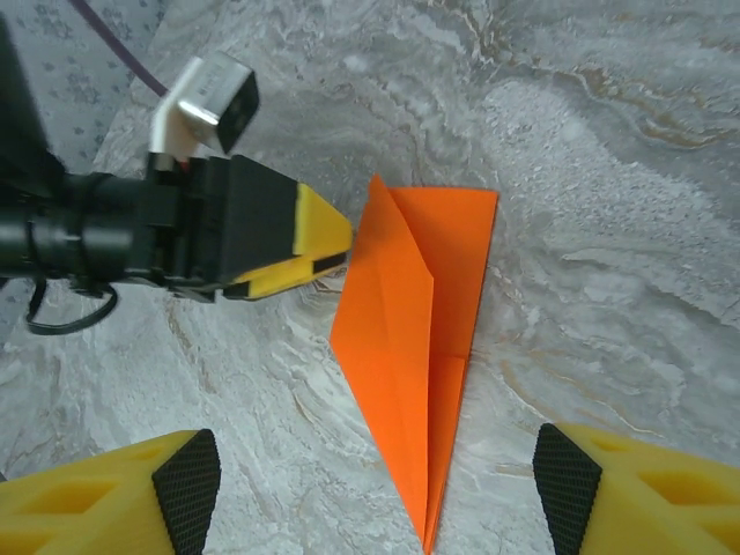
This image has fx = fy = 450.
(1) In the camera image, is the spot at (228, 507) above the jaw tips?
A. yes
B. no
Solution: B
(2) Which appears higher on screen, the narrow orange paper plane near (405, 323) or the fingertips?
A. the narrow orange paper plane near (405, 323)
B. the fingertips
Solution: A
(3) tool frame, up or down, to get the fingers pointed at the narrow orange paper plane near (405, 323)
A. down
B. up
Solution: A
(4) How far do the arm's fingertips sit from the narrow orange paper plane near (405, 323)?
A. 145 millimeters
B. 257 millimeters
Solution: A
